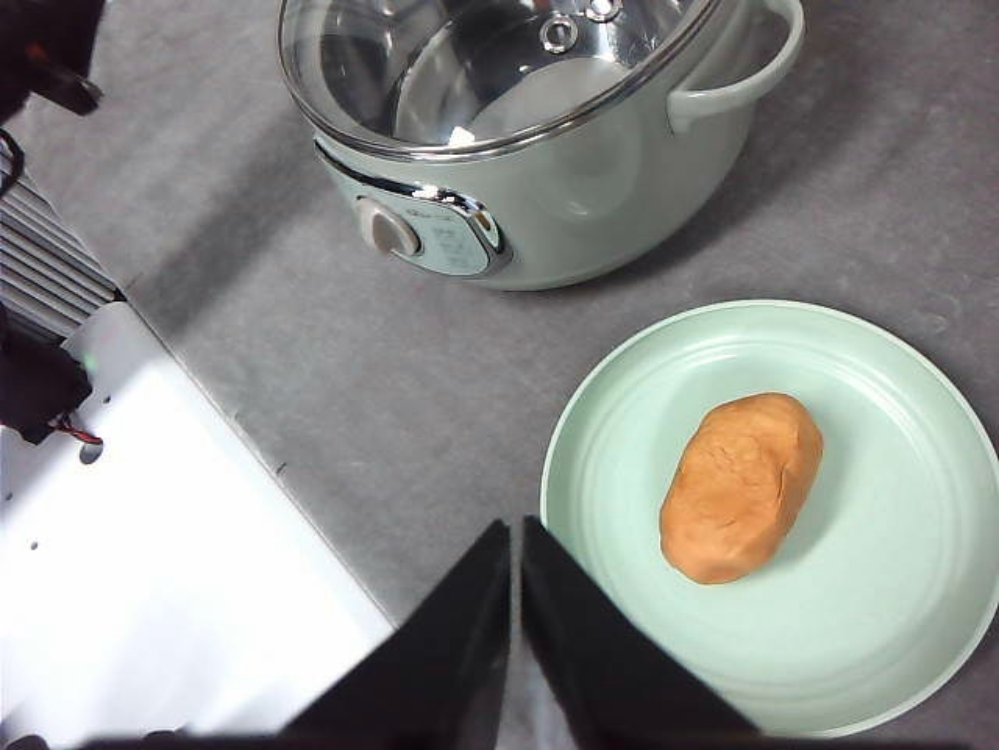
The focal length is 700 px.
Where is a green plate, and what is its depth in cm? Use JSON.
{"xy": [871, 605], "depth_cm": 30.8}
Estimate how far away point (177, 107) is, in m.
0.611
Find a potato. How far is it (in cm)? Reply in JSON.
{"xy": [746, 469], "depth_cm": 30.1}
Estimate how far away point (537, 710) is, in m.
0.337
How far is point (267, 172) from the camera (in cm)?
54.4
